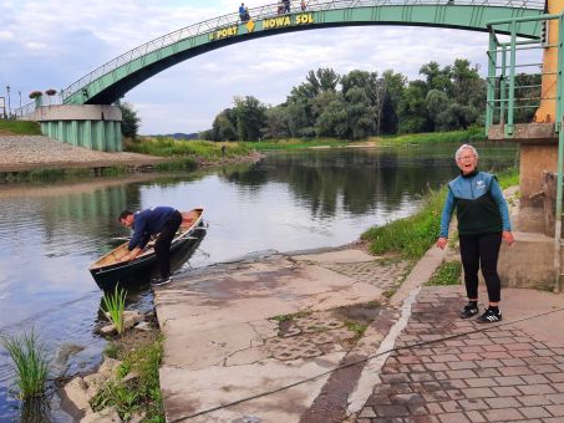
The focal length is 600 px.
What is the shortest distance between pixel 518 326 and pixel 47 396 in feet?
16.0

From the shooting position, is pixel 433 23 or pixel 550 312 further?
pixel 433 23

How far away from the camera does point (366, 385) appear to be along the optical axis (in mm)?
4470

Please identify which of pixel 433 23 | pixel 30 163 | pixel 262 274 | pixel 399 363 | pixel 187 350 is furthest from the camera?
pixel 30 163

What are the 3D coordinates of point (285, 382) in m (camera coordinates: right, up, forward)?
(0.03, -1.34, 4.71)

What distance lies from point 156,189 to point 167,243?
20.7 meters

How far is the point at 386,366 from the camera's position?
481cm

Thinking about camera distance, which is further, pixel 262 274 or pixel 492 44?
pixel 262 274

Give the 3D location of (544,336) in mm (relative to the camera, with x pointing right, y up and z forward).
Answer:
(2311, -1103, 5373)

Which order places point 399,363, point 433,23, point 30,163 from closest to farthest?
1. point 399,363
2. point 433,23
3. point 30,163

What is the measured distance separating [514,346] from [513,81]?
3221 millimetres

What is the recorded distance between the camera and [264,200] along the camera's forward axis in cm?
2525

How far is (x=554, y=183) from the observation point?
7.03 m

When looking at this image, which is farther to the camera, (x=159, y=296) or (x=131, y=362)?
(x=159, y=296)

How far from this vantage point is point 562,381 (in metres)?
4.42

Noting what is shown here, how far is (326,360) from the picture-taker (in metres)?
5.14

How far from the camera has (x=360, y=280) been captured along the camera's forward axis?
8.65 meters

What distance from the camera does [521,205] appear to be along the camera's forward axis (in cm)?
778

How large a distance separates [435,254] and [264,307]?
3.39 metres

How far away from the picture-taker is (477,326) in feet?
18.8

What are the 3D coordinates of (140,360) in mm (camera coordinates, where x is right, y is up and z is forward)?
(-1399, -1467, 5891)

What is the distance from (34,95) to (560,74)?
46351 millimetres

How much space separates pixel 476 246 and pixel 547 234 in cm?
166
